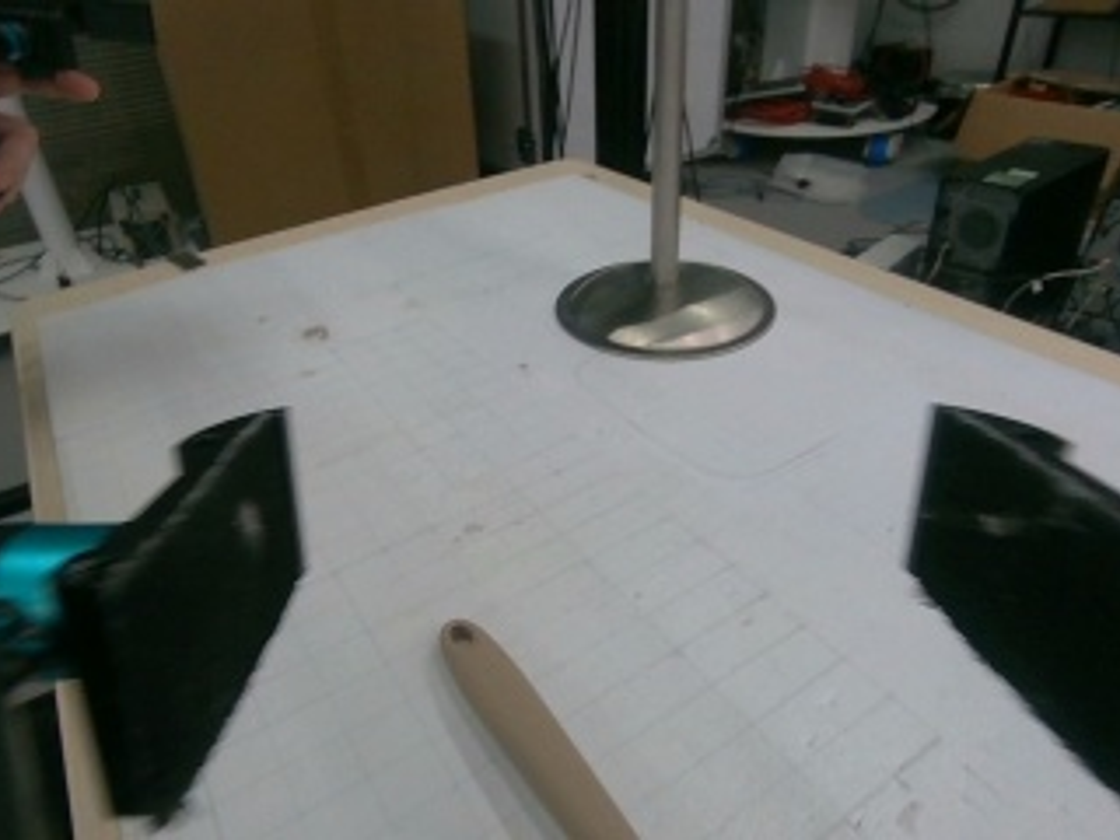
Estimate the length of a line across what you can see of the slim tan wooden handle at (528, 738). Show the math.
Actual size ≈ 1.8 cm
Opposite edges: (509, 752), (554, 719)
Size in pixels = √((554 − 509)² + (752 − 719)²) = 56 px
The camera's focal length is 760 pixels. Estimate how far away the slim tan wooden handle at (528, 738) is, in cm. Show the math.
Distance = focal length × actual size ÷ size in pixels = 760 × 1.8 ÷ 56 = 24.4 cm
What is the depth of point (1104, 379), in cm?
41.9
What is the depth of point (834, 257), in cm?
58.1
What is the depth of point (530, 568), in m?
0.330
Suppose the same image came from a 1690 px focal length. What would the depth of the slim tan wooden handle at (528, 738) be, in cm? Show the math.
Distance = focal length × actual size ÷ size in pixels = 1690 × 1.8 ÷ 56 = 54.3 cm
